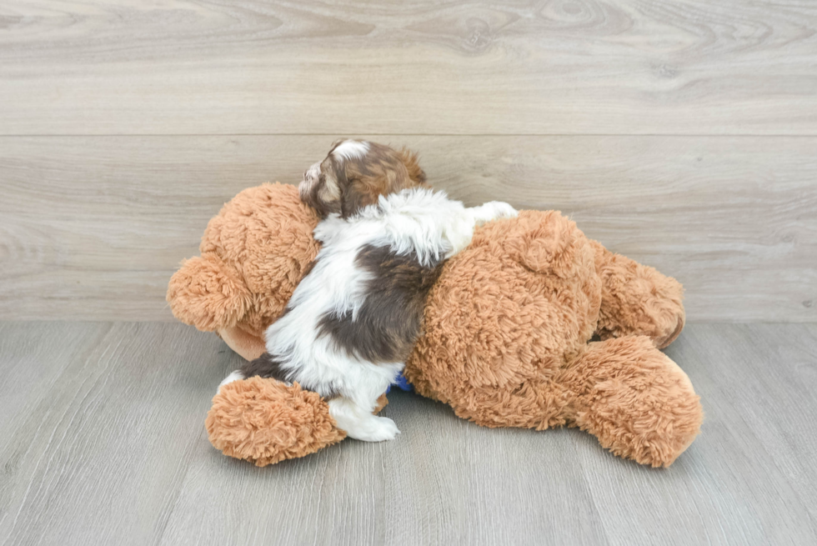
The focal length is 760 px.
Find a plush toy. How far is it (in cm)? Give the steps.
Location: (468, 333)
Edges: (167, 300), (689, 379)
Apparent size = √((689 - 167)² + (379 - 300)²) = 528 px
Actual size ≈ 45.3 cm
Depth = focal length × actual size / apparent size = 760 × 45.3 / 528 = 65.2 cm
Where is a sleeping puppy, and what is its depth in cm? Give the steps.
Location: (364, 280)
Edges: (329, 413), (409, 152)
Apparent size = √((409 - 329)² + (413 - 152)²) = 273 px
Actual size ≈ 22.9 cm
Depth = focal length × actual size / apparent size = 760 × 22.9 / 273 = 63.8 cm
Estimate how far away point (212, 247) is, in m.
0.700
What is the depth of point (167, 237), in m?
0.808
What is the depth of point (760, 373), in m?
0.766
